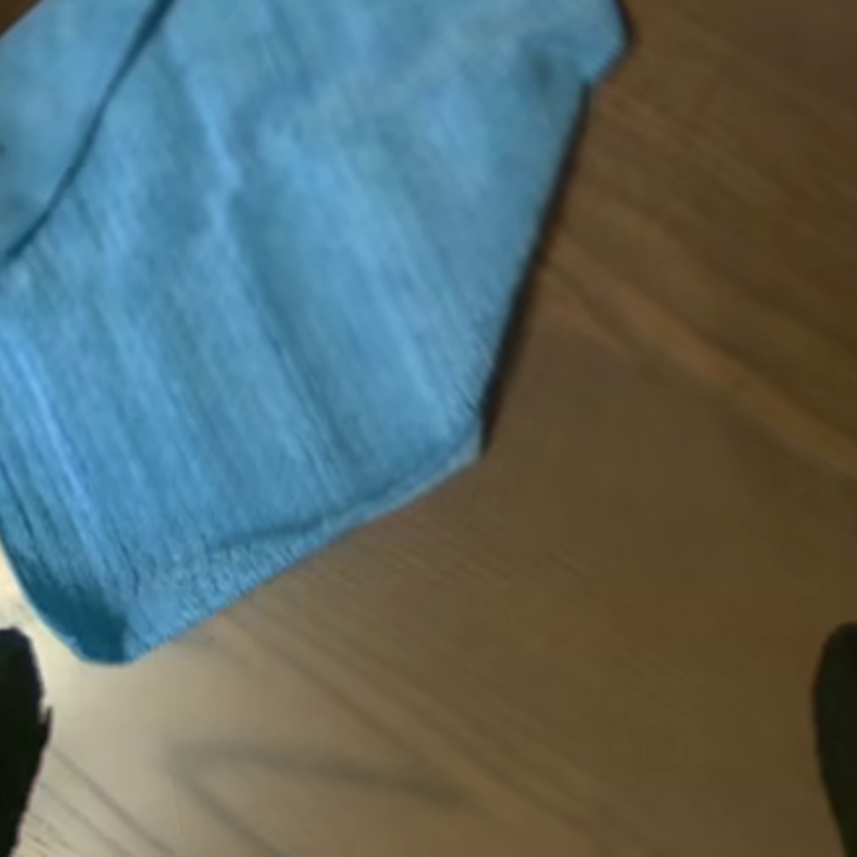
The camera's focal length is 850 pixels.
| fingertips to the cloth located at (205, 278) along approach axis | 24.8 centimetres |
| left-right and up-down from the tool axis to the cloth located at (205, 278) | Left by 8.4 centimetres; down by 3.0 centimetres |
